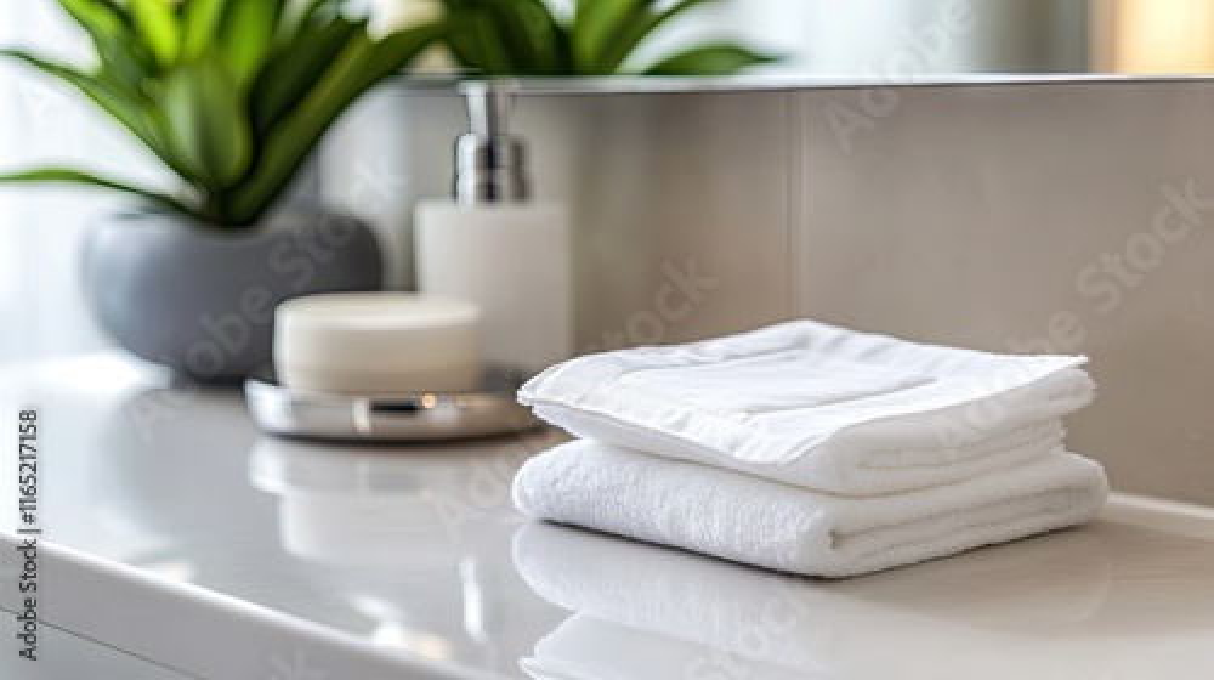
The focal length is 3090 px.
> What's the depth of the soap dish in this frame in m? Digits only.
1.43
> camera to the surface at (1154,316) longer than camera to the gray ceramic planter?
No.
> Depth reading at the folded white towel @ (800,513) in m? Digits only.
1.17
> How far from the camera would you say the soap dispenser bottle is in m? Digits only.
1.51
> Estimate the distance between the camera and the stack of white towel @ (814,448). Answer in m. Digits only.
1.17
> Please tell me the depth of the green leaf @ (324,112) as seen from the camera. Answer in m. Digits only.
1.59
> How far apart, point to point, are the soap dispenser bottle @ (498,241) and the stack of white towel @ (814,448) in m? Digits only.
0.38
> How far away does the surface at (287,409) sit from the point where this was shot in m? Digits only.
1.45
